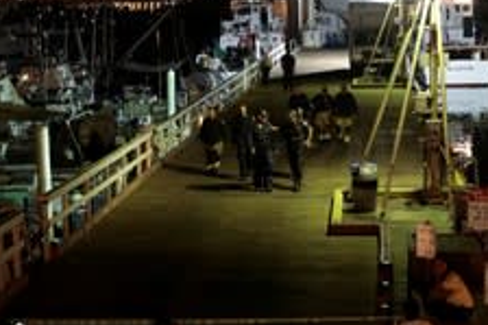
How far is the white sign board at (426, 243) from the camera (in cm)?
1222.7
